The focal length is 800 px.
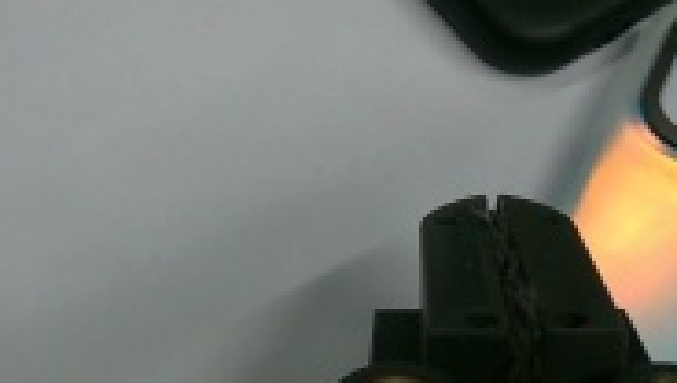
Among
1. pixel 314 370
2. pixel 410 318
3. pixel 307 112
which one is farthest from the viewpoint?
pixel 307 112

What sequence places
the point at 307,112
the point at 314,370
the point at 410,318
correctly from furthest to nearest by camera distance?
the point at 307,112 > the point at 314,370 > the point at 410,318

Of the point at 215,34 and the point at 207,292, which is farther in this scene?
the point at 215,34

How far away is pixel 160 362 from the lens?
0.381 ft

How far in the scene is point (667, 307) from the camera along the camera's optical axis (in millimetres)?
119

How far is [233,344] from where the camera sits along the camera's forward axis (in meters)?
0.117

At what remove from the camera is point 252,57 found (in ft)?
0.470

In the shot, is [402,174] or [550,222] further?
[402,174]

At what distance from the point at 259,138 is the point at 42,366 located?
4.8 centimetres

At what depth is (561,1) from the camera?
13.7 centimetres

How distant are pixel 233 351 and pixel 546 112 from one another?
0.218 feet

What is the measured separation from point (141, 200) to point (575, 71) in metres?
0.078

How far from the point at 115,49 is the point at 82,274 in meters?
0.043

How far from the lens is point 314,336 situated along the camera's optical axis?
0.387 ft

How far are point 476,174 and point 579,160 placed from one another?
1.8 cm

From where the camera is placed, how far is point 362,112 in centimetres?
13.7

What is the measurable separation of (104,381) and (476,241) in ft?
0.192

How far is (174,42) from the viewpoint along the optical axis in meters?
0.145

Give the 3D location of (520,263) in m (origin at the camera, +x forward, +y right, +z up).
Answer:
(0.085, 0.020, -0.008)

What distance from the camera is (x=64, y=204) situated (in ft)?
0.424

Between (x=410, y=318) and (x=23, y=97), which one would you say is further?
(x=23, y=97)

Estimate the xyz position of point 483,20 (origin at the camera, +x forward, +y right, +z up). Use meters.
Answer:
(0.137, 0.025, 0.029)

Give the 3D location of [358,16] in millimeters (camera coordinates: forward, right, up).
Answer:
(148, 4, 32)
